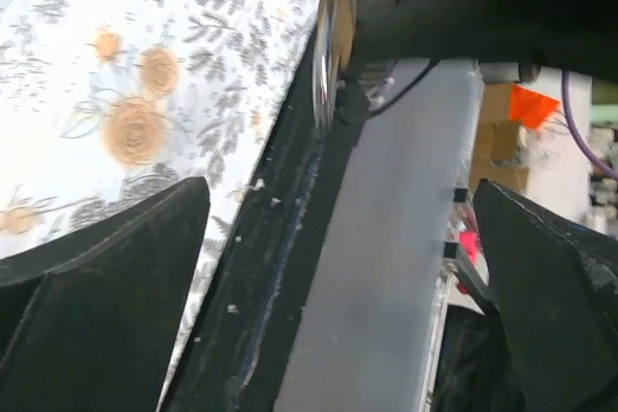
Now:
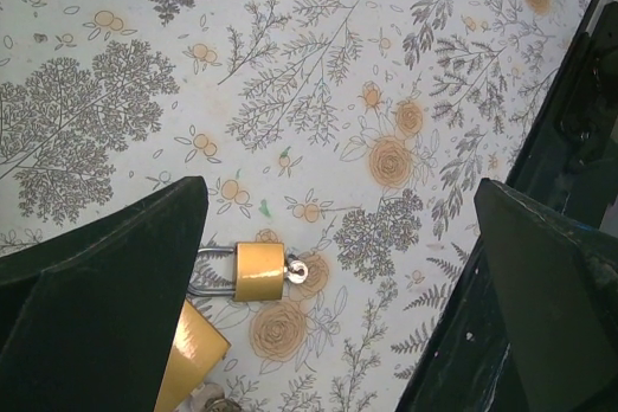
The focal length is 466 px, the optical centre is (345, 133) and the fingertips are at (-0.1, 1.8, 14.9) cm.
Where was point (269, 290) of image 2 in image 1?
out of view
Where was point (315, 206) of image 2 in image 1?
[26, 209]
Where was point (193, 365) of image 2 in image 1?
out of view
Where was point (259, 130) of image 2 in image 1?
out of view
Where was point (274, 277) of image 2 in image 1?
out of view
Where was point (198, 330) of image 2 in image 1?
out of view
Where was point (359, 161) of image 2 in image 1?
[91, 136]
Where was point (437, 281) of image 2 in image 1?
[197, 262]
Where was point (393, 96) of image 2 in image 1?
[137, 43]
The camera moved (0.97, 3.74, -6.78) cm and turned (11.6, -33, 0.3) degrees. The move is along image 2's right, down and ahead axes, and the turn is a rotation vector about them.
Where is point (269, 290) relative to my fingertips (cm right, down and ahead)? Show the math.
Same point in image 1: out of view, so can't triangulate
Estimated depth ≈ 29.6 cm
Right of the camera = (x - centre x) · depth / focal length = (269 - 345) · 29.6 / 466 = -4.8 cm
Down from the camera = (y - centre y) · depth / focal length = (290 - 133) · 29.6 / 466 = 10.0 cm
From the fingertips = (right, down, depth) - fingertips = (-4.8, 10.0, 29.6) - (-0.1, 1.8, 14.9) = (-4.7, 8.2, 14.7) cm
Between the fingers? no
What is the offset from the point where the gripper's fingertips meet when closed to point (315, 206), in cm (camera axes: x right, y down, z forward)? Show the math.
Same point in image 1: (26, 209)
Lens distortion: small
With the camera's turn undone = (26, 209) rotated by (-11.6, 33, -0.3) degrees = (328, 290)
Disparity in y = 290 - 206 = 84 px
Pixels from centre = 290 - 133 = 157 px
Depth = (focal length · move down - pixels from centre · move ahead) / disparity = (466 · 3.74 - 157 · (-6.78)) / 84 = (1742.84 - (-1064.46)) / 84 = 2807.3 / 84 = 33.4 cm
Right of the camera = (x - centre x) · depth / focal length = (315 - 345) · 33.4 / 466 = -2.2 cm
Down from the camera = (y - centre y) · depth / focal length = (206 - 133) · 33.4 / 466 = 5.2 cm
From the fingertips = (right, down, depth) - fingertips = (-2.2, 5.2, 33.4) - (-0.1, 1.8, 14.9) = (-2.1, 3.4, 18.5) cm
Between the fingers? no
